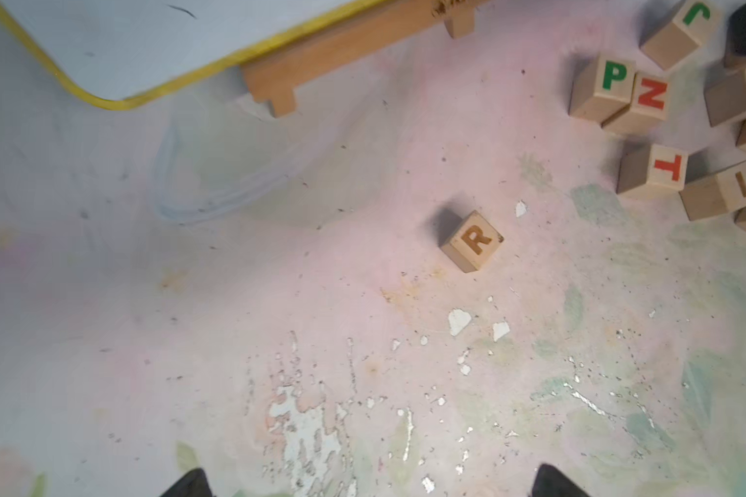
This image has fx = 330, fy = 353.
(1) Suppose a bug flipped the camera feed horizontally. Would the green letter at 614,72 then show up to the left or right of the wooden block at 470,246?
Solution: Left
(2) Suppose someone rolled the wooden block at 470,246 directly at the green letter. Would it head toward the left or right of the photo?
Solution: Right
